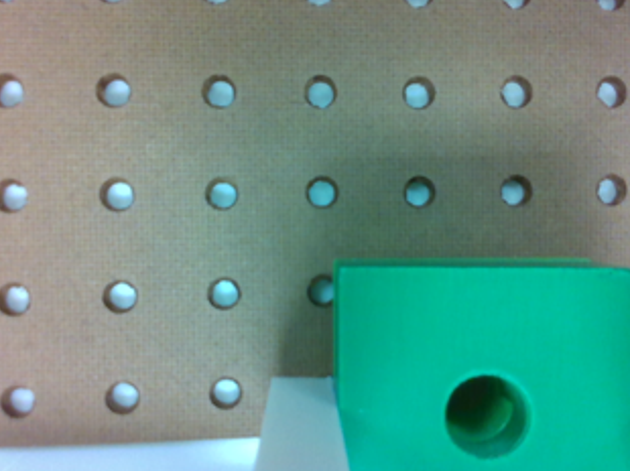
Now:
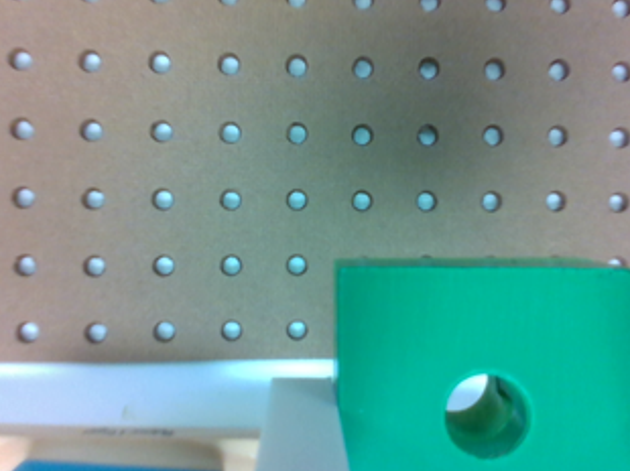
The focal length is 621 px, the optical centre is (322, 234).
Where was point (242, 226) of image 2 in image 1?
[240, 233]
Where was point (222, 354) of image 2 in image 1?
[212, 429]
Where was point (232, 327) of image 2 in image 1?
[227, 388]
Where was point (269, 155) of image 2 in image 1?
[279, 125]
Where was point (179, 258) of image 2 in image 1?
[145, 285]
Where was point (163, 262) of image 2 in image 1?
[120, 292]
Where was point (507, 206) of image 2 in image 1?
out of view
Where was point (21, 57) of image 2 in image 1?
out of view
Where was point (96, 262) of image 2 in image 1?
[17, 294]
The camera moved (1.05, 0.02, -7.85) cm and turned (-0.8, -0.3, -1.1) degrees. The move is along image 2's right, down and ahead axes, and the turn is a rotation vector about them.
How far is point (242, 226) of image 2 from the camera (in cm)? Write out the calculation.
Same point in image 1: (240, 233)
Lens distortion: small
Without the rotation = (240, 233) rotated by (0.8, 0.3, 1.1) degrees = (243, 223)
Parallax in y = 223 - 226 = -3 px, too small to triangulate
Depth ≈ 23.0 cm
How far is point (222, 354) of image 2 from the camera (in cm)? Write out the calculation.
Same point in image 1: (212, 429)
Lens distortion: small
Without the rotation = (212, 429) rotated by (0.8, 0.3, 1.1) degrees = (212, 417)
Parallax in y = 417 - 354 = 63 px
Pixels from centre = 417 - 234 = 183 px
Depth = (focal length · move down - pixels from centre · move ahead) / parallax = (621 · 0.02 - 183 · (-7.85)) / 63 = (12.42 - (-1436.55)) / 63 = 1448.97 / 63 = 23.0 cm
